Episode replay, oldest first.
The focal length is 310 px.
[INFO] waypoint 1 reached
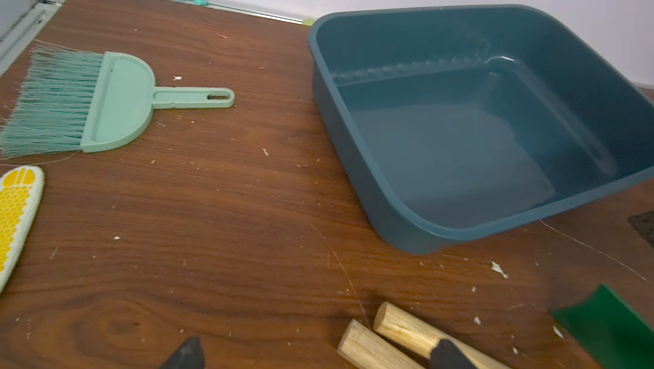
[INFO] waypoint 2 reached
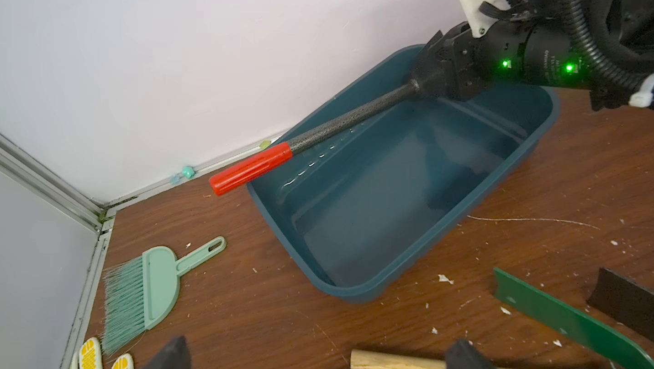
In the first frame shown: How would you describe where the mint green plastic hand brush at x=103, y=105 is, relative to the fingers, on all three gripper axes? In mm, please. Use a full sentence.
I can touch the mint green plastic hand brush at x=103, y=105 with my fingertips by moving 201 mm to the left, 7 mm up and 228 mm forward.
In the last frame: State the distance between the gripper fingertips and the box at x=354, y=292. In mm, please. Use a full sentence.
The Euclidean distance from the gripper fingertips to the box at x=354, y=292 is 198 mm.
